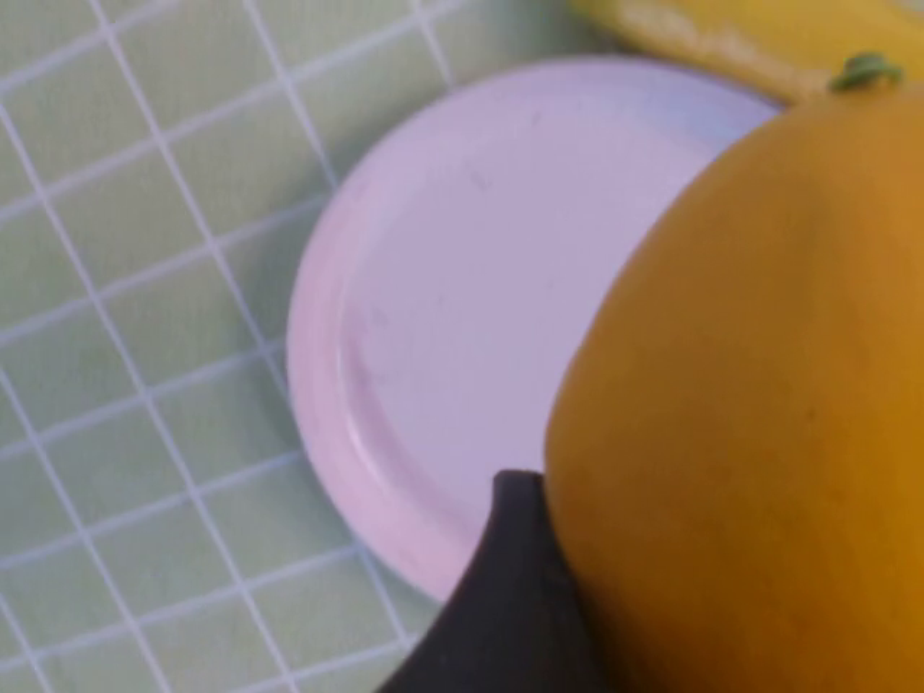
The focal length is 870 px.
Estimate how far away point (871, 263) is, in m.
0.081
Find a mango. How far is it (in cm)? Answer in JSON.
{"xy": [751, 391], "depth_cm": 8.4}
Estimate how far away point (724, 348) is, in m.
0.086
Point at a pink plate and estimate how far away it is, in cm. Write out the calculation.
Pixel: (433, 316)
Opposite edges: (329, 496), (619, 59)
Apparent size = √((619 - 329)² + (496 - 59)²) = 524 px
True size ≈ 15.7 cm
Distance from the camera = focal length × true size / apparent size = 870 × 15.7 / 524 = 26.1 cm
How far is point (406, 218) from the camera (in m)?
0.275
